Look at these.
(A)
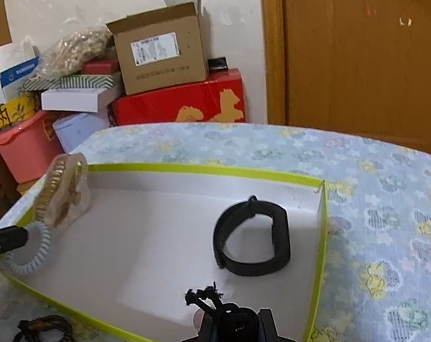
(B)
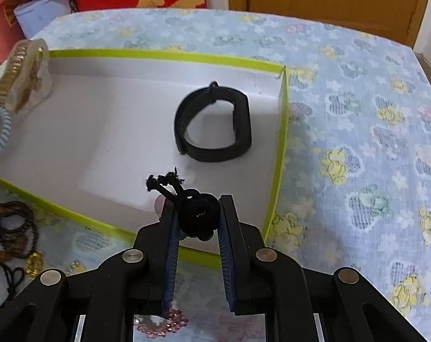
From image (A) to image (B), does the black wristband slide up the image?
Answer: Yes
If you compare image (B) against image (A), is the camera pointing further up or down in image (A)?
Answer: Up
